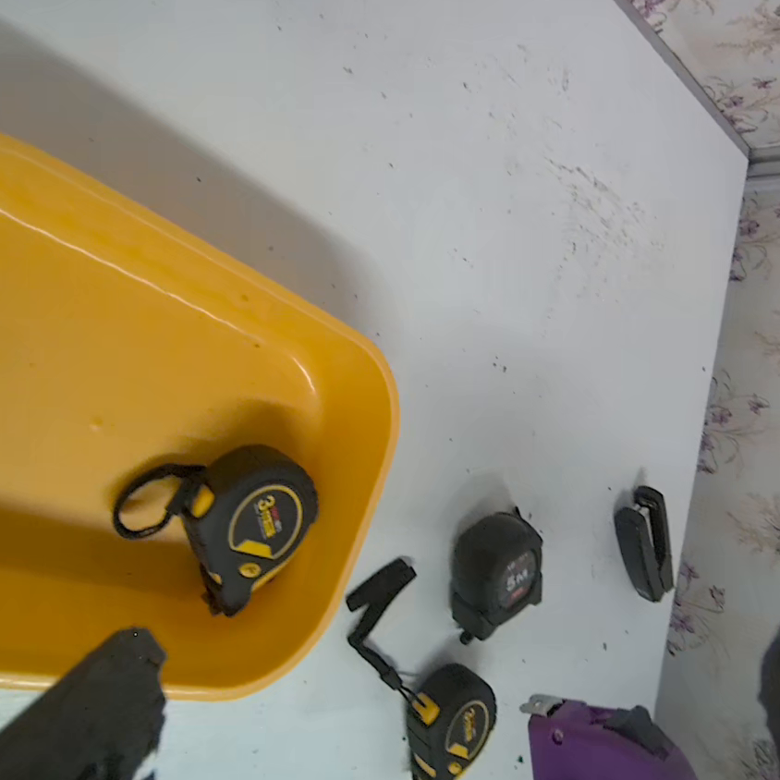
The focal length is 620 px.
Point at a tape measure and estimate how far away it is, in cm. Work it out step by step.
Position in the image: (242, 502)
Edge pixels: (166, 464), (284, 563)
Size in pixels = sqrt((284 - 166)^2 + (563 - 464)^2) = 154 px
Physical size: about 7.6 cm
Distance = focal length * physical size / size in pixels = 620 * 7.6 / 154 = 30.6 cm
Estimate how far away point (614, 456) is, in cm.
59.4
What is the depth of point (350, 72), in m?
0.376
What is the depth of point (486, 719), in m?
0.441
